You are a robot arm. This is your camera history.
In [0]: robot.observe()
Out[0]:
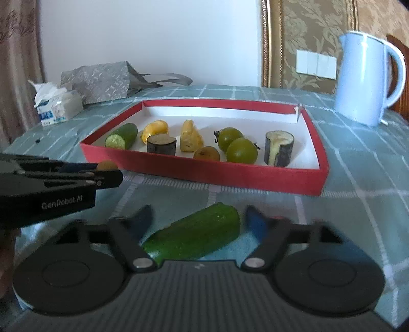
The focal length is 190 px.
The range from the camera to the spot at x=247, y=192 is 191 millimetres.
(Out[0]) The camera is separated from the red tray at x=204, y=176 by 197 millimetres.
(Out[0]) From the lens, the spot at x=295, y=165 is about 215 millimetres away.
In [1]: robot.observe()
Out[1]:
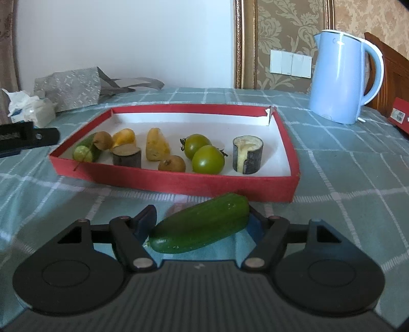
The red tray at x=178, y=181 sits 182 millimetres from the camera.
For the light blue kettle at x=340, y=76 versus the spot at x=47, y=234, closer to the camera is the spot at x=47, y=234.
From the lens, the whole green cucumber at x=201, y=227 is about 115 millimetres away.
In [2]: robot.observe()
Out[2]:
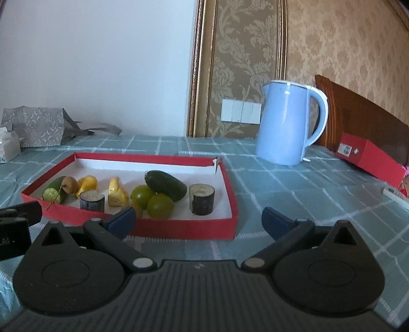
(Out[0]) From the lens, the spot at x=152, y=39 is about 685 millimetres away.
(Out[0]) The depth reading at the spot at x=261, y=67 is 601 millimetres.
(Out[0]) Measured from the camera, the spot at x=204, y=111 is 355 millimetres away.
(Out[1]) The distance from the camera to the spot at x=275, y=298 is 39 millimetres.
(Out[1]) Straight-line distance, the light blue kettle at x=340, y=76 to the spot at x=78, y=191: 565 millimetres.
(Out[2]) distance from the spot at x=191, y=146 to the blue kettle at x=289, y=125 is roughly 297 millimetres
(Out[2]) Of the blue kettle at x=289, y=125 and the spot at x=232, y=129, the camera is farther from the spot at x=232, y=129.
